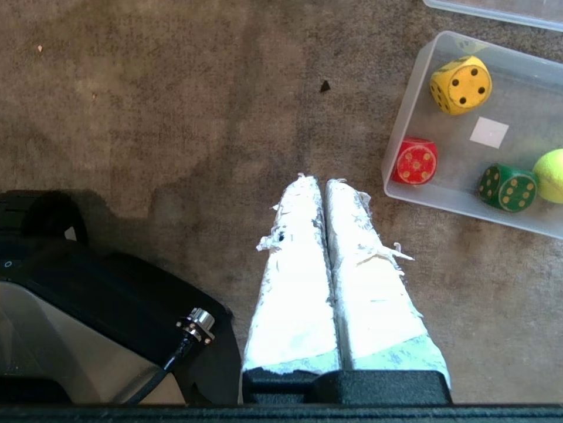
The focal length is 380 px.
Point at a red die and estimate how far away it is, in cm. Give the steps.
Location: (416, 161)
Edge pixels: (410, 185), (423, 139)
Span in pixels = √((423 - 410)² + (185 - 139)²) = 48 px
Actual span ≈ 5.4 cm
Depth = focal length × actual span / span in pixels = 380 × 5.4 / 48 = 42.8 cm
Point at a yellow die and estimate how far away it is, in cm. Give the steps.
Location: (461, 85)
Edge pixels: (449, 62), (472, 108)
Span in pixels = √((472 - 449)² + (108 - 62)²) = 51 px
Actual span ≈ 5.6 cm
Depth = focal length × actual span / span in pixels = 380 × 5.6 / 51 = 41.7 cm
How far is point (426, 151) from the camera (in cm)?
43.2
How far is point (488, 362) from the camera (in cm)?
60.3
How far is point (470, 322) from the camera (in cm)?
57.5
